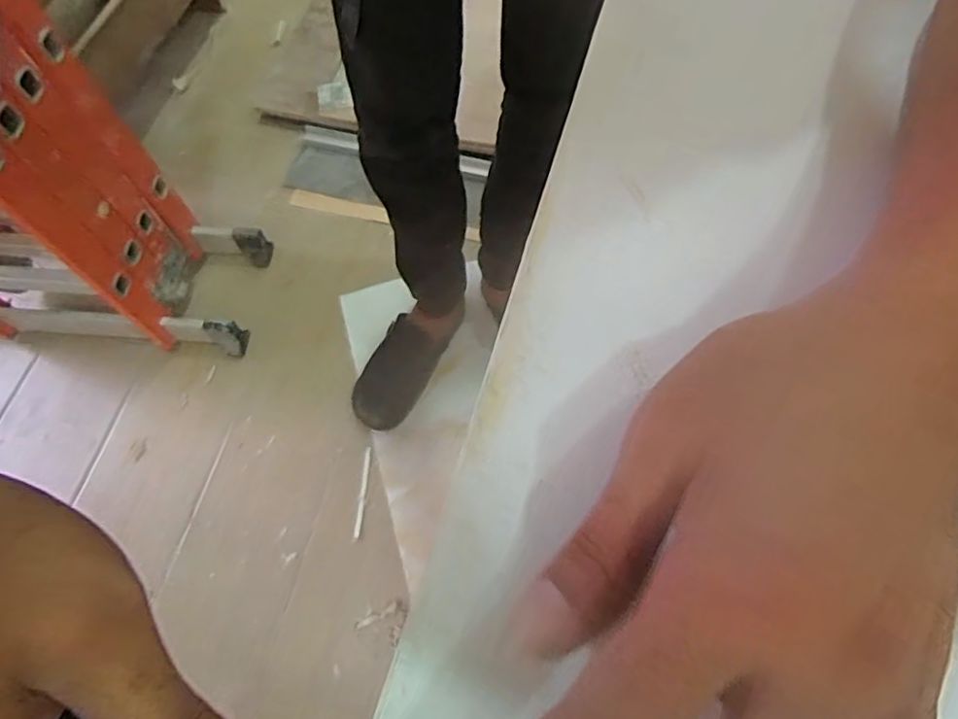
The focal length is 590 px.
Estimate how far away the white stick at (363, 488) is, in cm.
95.7
